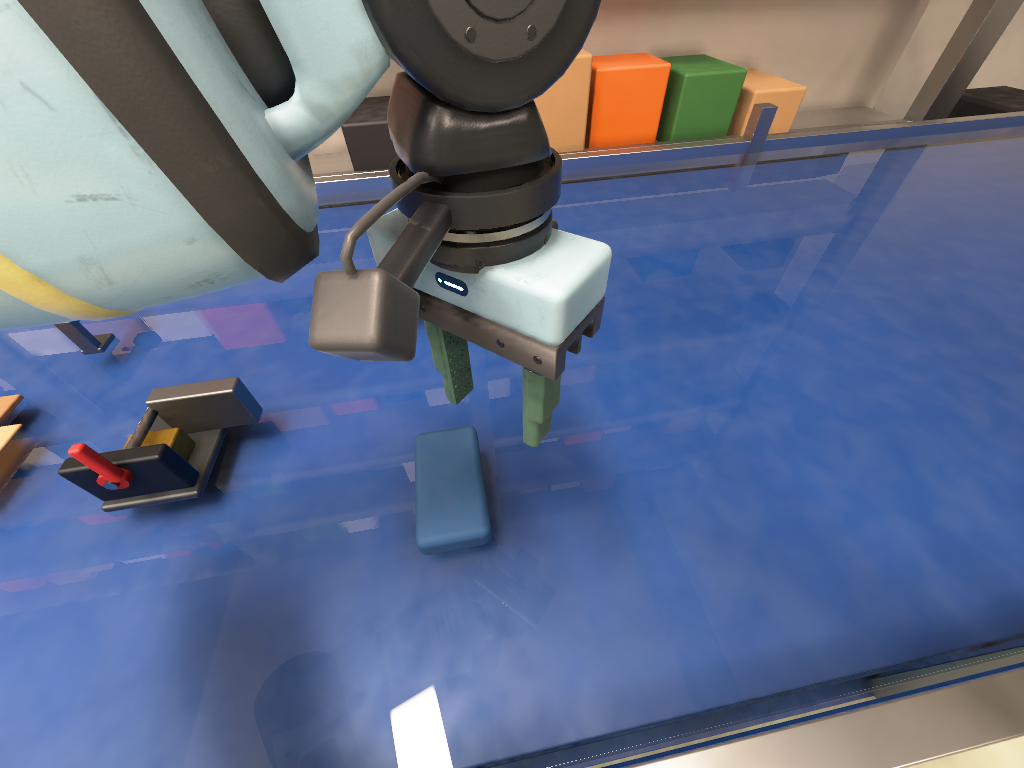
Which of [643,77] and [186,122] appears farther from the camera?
[643,77]

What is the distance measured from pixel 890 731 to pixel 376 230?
421mm

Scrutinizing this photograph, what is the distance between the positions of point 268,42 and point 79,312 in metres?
0.087

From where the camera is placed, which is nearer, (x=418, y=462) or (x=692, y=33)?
(x=418, y=462)

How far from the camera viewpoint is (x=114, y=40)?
71mm

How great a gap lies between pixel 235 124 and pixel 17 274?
62mm

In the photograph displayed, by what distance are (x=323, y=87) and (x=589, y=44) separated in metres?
1.682

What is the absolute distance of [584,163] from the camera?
951 mm

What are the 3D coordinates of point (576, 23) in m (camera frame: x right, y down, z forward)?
(0.018, -0.102, 0.114)

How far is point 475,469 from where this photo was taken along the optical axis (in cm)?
38.1

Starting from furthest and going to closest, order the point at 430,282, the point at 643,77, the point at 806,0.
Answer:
the point at 806,0 > the point at 643,77 > the point at 430,282

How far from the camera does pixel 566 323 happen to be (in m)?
0.163

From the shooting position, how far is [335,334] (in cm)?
11.3

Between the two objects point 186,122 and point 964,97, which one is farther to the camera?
point 964,97

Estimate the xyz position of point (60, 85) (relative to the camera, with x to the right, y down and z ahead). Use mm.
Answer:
(-82, -55, 73)

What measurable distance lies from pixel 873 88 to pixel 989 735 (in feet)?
7.535

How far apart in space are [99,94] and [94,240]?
3.4cm

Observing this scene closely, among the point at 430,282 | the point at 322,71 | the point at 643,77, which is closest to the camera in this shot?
the point at 322,71

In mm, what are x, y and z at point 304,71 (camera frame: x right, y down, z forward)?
(-53, -80, 103)

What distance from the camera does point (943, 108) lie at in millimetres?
1380

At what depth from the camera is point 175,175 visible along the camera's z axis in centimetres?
8.6

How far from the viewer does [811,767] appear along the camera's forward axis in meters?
0.240

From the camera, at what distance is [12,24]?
0.221 feet
